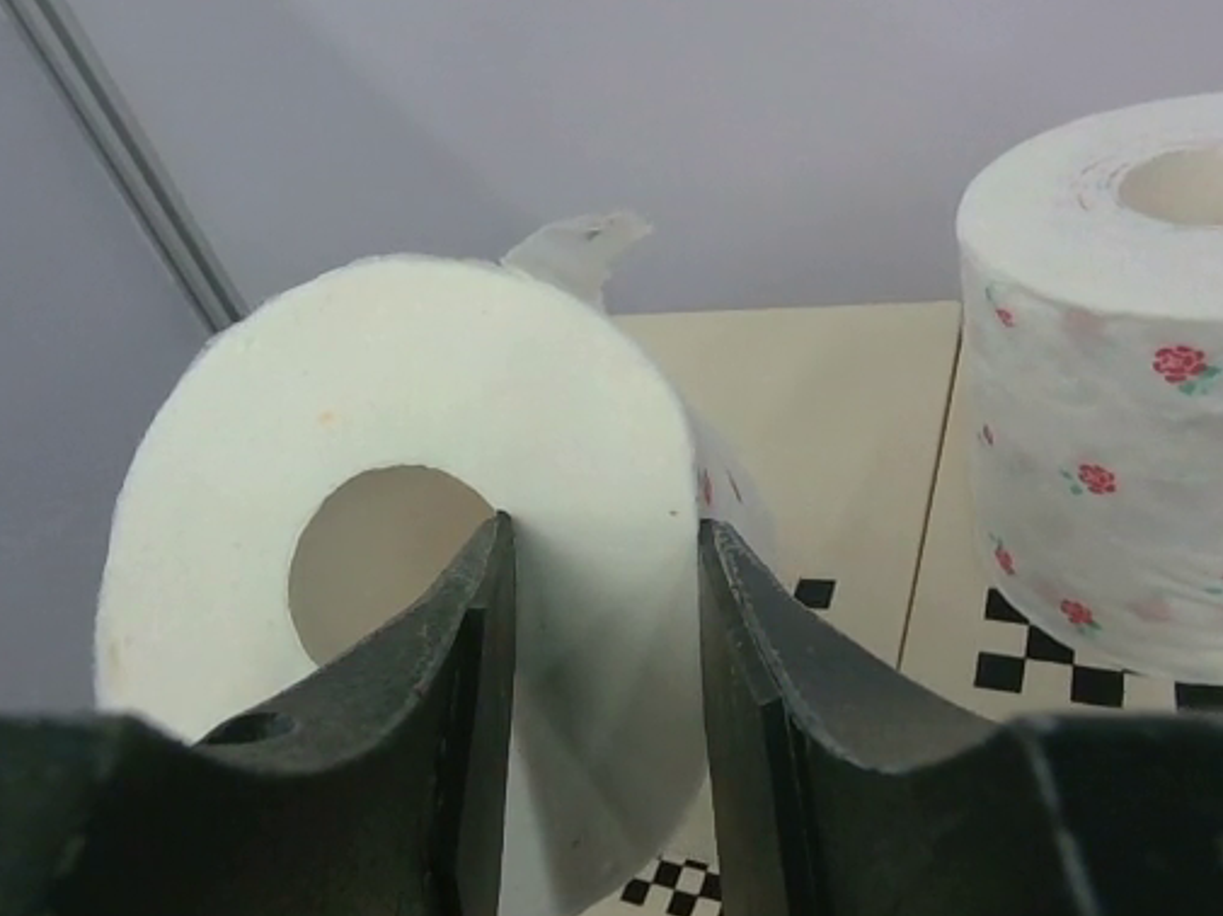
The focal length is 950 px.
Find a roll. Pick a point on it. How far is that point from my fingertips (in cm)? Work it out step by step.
Where the fingertips would meet: at (610, 543), depth ≈ 14.9 cm
Roll: at (1185, 262), depth ≈ 19.5 cm
Forward = object depth - fingertip depth = 19.5 - 14.9 = 4.6 cm
Right of the fingertips ≈ 11.9 cm
Down from the fingertips ≈ -5.2 cm
Straight-line distance = sqrt(forward^2 + right^2 + down^2) = sqrt(4.6^2 + 11.9^2 + (-5.2)^2) = 13.8 cm
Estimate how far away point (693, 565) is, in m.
0.145
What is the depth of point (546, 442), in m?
0.148
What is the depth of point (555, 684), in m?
0.147
